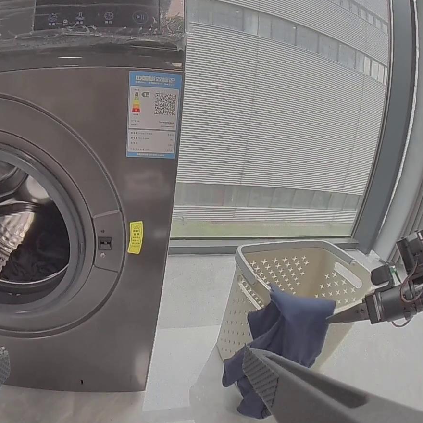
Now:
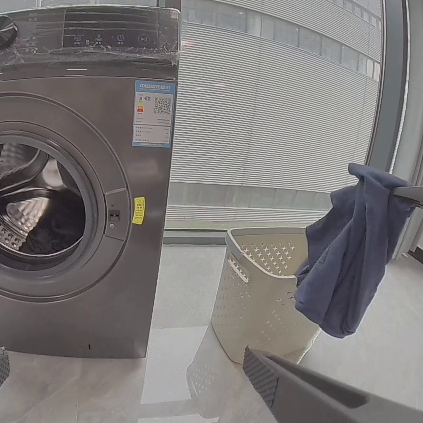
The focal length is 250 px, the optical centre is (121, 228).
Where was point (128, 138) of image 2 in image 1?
[121, 146]
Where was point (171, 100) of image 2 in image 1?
[177, 96]
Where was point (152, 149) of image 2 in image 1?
[152, 160]
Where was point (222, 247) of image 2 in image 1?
[228, 260]
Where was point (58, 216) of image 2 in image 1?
[44, 234]
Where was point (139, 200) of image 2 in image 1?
[136, 226]
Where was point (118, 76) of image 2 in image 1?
[108, 65]
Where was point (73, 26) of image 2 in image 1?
[47, 3]
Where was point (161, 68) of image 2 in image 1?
[164, 54]
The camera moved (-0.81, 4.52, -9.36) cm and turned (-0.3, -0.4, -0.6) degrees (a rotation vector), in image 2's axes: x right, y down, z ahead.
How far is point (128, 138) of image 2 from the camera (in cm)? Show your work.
Same point in image 1: (121, 146)
Lens distortion: small
With the camera's turn undone = (121, 146) rotated by (0.3, 0.4, 0.6) degrees = (124, 145)
Shift in y = 145 − 138 = 7 px, too small to triangulate
Depth ≈ 41.4 cm
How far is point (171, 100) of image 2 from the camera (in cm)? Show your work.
Same point in image 1: (177, 96)
Lens distortion: too large to triangulate
Depth ≈ 38.7 cm
